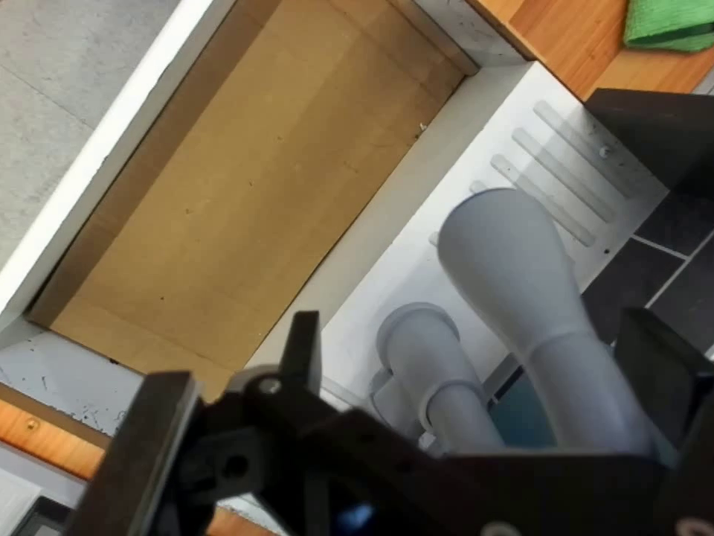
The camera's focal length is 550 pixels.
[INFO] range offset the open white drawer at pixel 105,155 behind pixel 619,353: 13 centimetres
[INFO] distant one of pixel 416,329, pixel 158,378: Pixel 416,329
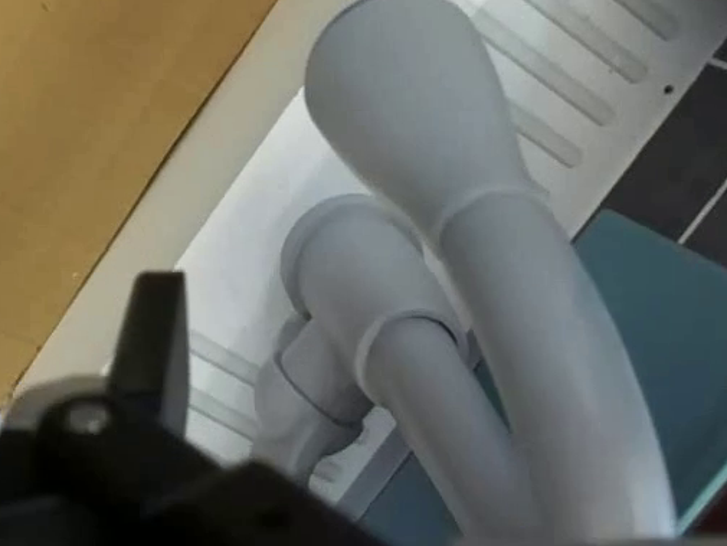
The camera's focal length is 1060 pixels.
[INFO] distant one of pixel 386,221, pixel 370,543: Pixel 386,221
